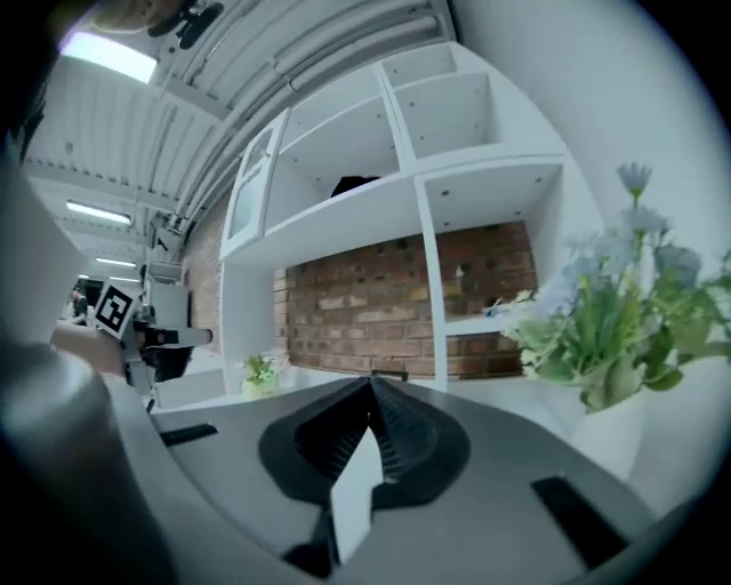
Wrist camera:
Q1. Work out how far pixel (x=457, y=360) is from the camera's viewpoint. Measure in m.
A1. 0.469 meters.

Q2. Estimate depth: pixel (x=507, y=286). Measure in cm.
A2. 42.2 centimeters.

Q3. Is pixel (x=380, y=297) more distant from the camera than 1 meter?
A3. No.

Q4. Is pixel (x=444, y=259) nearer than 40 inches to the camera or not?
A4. Yes.

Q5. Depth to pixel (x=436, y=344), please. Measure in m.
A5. 0.226 meters.

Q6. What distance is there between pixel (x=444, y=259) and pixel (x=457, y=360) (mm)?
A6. 310 millimeters.

